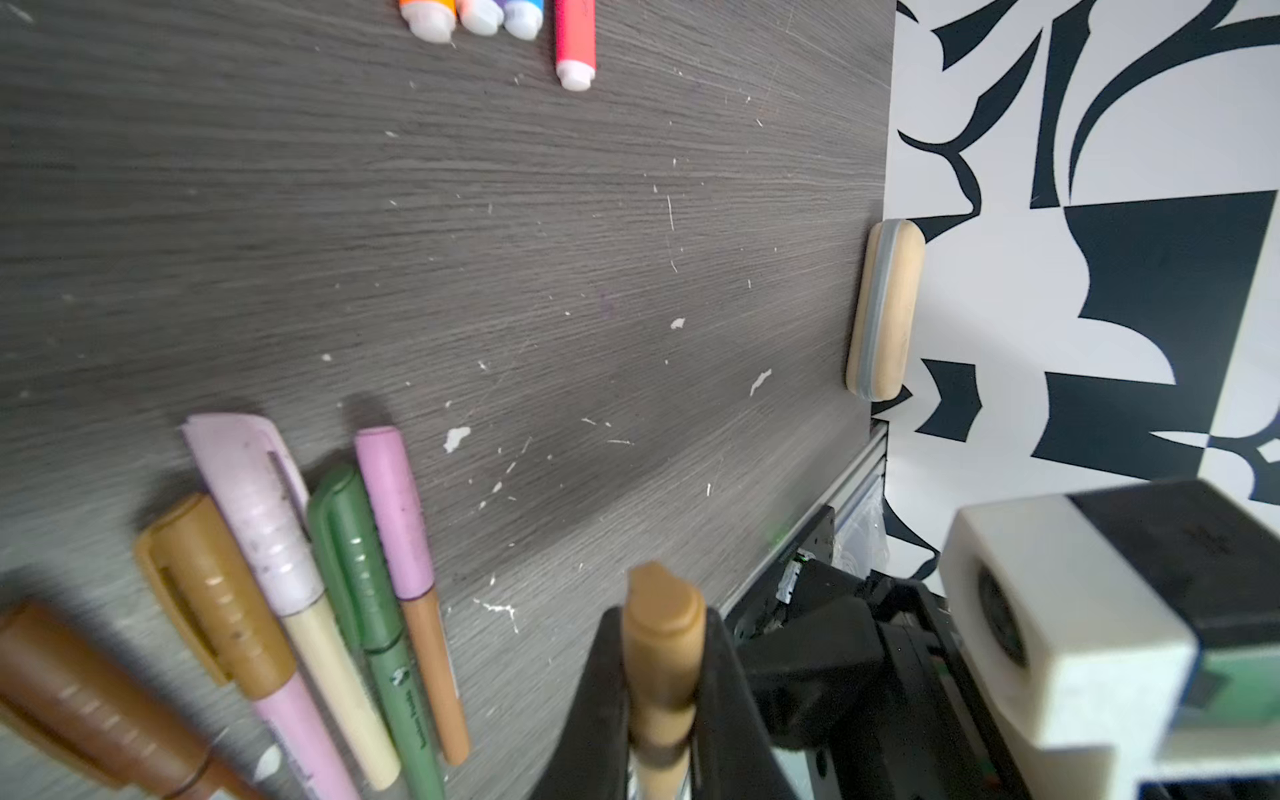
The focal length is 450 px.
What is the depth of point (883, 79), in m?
0.460
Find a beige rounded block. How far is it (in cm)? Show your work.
Pixel: (887, 305)
Endpoints: (856, 305), (913, 315)
Size in the image = sqrt((913 - 856)**2 + (315 - 305)**2) = 58 px
Actual size ~ 5.7 cm
Depth = focal length * actual size / size in the image = 450 * 5.7 / 58 = 44.2 cm
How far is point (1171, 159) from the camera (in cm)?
40.6
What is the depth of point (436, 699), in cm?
16.9
